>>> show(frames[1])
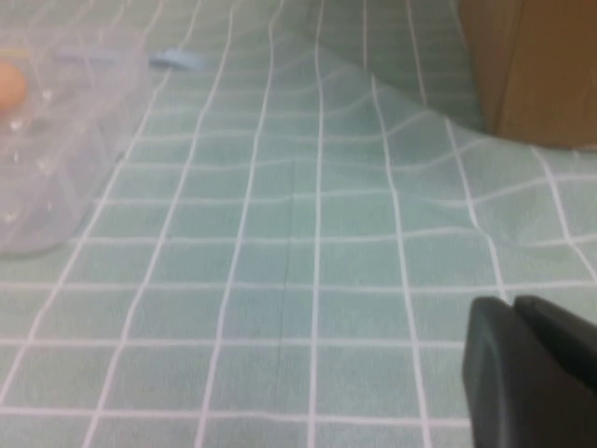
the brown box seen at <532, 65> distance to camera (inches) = 14.3
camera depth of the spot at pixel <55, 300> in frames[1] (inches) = 12.0
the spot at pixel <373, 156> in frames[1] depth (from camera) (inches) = 15.5
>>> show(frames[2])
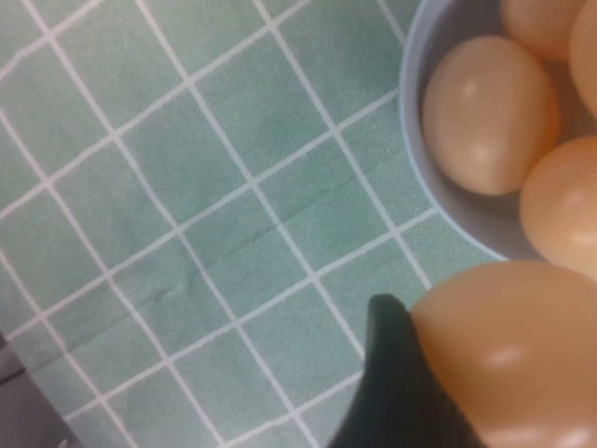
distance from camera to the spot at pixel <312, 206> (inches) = 9.2
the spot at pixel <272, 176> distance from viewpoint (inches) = 9.2
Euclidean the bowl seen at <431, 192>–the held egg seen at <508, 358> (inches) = 3.6
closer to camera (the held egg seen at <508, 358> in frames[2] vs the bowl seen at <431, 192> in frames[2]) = held egg
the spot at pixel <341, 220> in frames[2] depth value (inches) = 9.2
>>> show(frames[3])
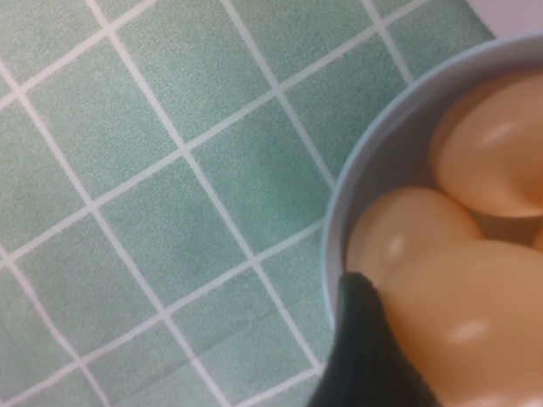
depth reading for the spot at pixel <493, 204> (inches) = 6.0
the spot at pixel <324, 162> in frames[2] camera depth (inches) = 9.0
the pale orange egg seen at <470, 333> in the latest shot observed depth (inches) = 3.9
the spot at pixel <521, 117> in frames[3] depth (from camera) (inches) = 5.5
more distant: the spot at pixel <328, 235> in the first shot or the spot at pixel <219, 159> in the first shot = spot at pixel <219, 159> in the first shot
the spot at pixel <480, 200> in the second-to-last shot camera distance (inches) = 7.8
